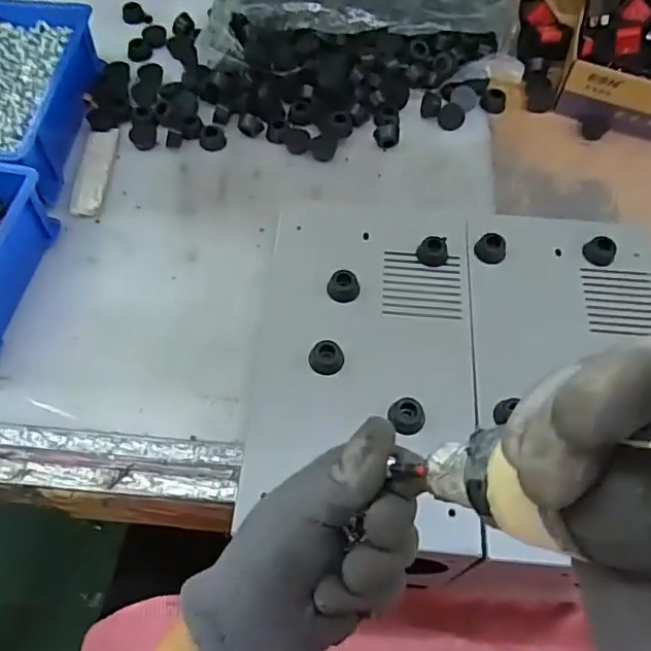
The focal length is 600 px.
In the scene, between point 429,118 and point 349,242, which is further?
point 429,118

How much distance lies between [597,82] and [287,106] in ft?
0.920

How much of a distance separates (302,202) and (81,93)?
0.772 feet

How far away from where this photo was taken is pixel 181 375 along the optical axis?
43.6 centimetres

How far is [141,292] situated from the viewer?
0.469 m

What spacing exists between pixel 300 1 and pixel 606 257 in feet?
1.135

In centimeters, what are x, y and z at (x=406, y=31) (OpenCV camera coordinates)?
(7.4, -27.1, 54.8)

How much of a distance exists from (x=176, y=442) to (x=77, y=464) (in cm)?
6.6

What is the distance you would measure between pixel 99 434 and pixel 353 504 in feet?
0.716

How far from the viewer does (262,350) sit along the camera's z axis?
0.442 m

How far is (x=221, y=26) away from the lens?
1.834 ft

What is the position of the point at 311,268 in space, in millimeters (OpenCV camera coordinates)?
(-11, -45, 469)

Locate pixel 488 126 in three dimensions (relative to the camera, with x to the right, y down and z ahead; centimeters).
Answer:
(15.2, -18.5, 55.4)

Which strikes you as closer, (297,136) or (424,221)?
(424,221)

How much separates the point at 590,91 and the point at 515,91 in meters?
0.069

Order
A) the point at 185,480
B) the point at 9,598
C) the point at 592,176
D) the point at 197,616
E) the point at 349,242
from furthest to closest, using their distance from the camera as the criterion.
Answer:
the point at 9,598 > the point at 592,176 > the point at 349,242 > the point at 185,480 > the point at 197,616

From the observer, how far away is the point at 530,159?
540mm

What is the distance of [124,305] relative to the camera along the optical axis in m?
0.464

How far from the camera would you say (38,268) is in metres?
0.473

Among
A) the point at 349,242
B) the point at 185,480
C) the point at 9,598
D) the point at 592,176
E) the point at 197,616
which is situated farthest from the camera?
the point at 9,598

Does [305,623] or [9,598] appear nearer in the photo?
[305,623]

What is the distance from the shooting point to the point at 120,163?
1.749ft

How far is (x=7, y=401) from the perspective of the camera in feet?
1.396
